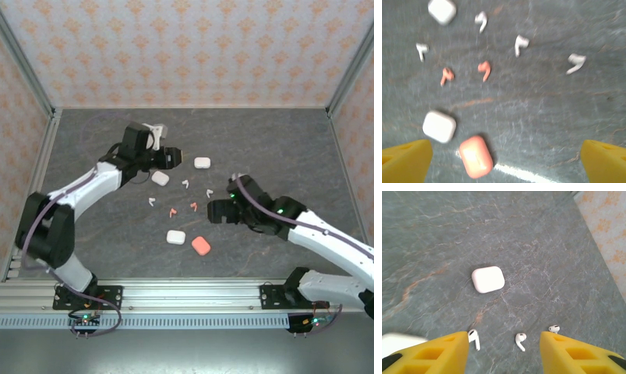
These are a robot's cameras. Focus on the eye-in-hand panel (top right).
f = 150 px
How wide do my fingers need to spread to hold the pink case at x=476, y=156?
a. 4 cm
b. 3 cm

a.

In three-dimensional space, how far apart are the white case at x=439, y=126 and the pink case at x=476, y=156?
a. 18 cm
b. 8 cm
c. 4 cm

b.

